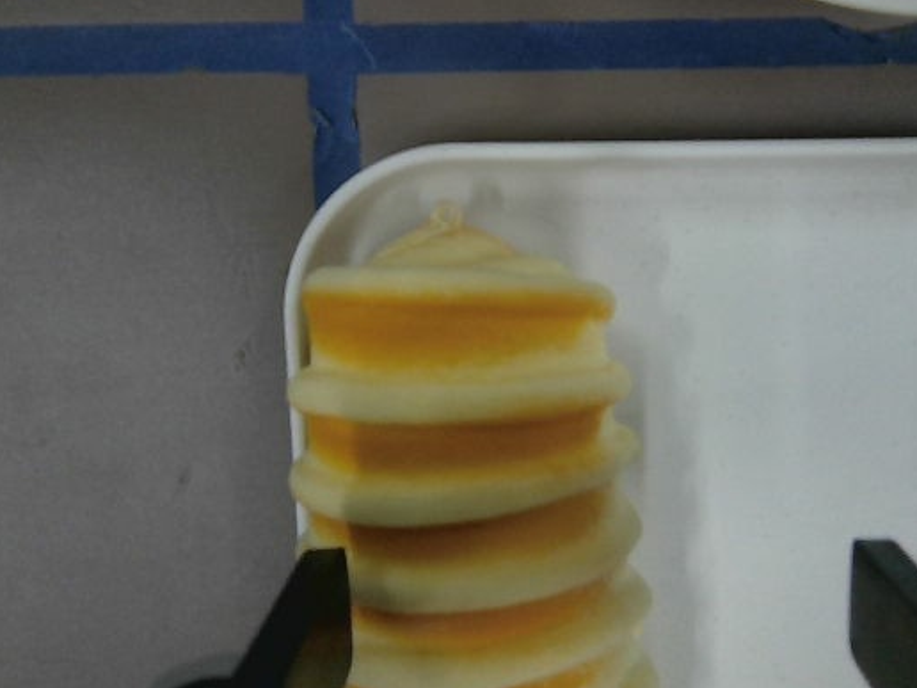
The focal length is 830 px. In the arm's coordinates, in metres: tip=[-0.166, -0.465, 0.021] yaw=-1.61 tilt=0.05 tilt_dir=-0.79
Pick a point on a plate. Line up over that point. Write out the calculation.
Plate: at (855, 328)
Where the gripper would land: (594, 562)
Gap right in the picture ≈ 0.060 m
Gap up in the picture ≈ 0.041 m
Picture right, in the arm's axes = (cos(yaw), sin(yaw)) = (cos(-1.61), sin(-1.61)) = (-0.039, -0.999)
Picture up, in the arm's axes = (-sin(yaw), cos(yaw)) = (0.999, -0.039)
Move = gap right * picture right + gap up * picture up = 0.060 * (-0.039, -0.999) + 0.041 * (0.999, -0.039) = (0.039, -0.062) m
Target = tip + move = (-0.166, -0.465) + (0.039, -0.062) = (-0.127, -0.527) m
Distance to move = sqrt(0.039^2 + (-0.062)^2) = 0.073 m
Already lined up (within 0.02 m)? 0.073 >= 0.02, so no
